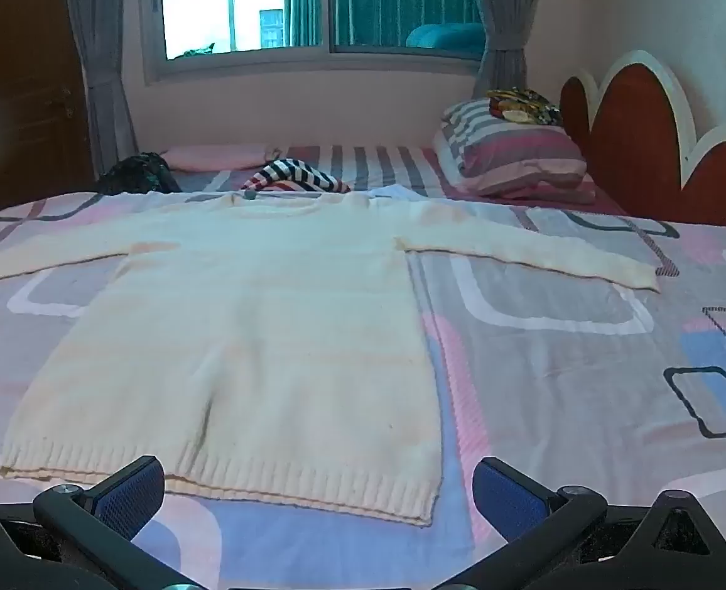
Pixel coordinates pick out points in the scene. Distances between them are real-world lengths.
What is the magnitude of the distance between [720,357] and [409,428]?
0.42 m

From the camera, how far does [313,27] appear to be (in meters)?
2.03

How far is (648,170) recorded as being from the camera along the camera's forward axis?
1.39 metres

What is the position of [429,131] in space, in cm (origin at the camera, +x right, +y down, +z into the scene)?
(33.5, -80.2, 218.1)

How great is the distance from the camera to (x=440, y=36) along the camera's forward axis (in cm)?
212.2

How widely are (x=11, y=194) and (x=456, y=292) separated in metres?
2.79

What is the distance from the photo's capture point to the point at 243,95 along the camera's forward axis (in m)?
2.07

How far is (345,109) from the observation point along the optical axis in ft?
6.99

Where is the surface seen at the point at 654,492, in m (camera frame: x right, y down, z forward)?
(0.235, 0.146, 0.292)

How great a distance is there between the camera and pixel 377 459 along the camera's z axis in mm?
320

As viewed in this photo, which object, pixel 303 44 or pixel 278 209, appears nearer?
pixel 278 209

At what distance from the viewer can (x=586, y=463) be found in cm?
32.3

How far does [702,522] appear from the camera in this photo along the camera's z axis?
2.54 inches

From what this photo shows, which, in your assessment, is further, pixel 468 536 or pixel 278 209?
pixel 278 209

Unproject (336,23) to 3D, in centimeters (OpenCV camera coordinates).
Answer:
(-9.6, -133.5, 201.1)

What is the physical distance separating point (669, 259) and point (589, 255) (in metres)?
0.18

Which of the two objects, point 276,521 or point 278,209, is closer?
point 276,521

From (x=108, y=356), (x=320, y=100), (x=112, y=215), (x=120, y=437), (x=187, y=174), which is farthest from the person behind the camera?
(x=320, y=100)

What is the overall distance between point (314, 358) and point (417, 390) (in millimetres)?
97

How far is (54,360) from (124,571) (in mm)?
424

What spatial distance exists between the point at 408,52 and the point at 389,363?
2.06 metres

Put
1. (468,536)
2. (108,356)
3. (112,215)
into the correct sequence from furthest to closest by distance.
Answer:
(112,215) > (108,356) > (468,536)

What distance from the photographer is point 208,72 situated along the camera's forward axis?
6.586 feet
